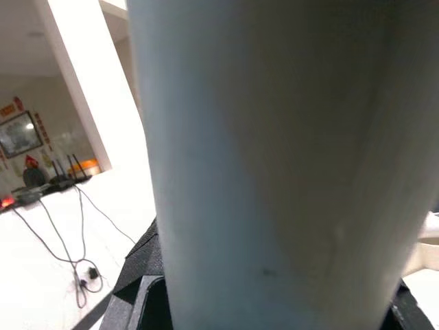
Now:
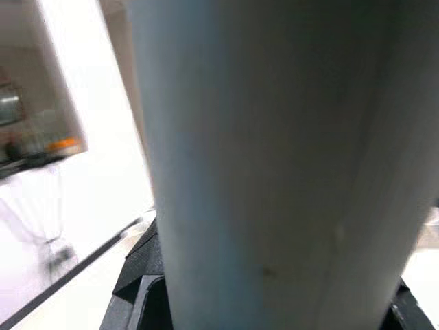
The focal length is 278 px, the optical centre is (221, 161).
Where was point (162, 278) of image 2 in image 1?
on the gripper
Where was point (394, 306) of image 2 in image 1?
on the gripper
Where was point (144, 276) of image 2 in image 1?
on the gripper
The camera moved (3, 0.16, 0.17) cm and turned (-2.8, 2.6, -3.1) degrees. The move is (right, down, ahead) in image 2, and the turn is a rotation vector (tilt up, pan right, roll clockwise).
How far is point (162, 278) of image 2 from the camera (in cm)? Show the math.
Match in image 1: it moves with the camera, so can't triangulate
Estimated depth ~ 6.8 cm
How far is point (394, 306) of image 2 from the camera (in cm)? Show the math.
Match in image 1: it moves with the camera, so can't triangulate
Estimated depth ~ 6.3 cm
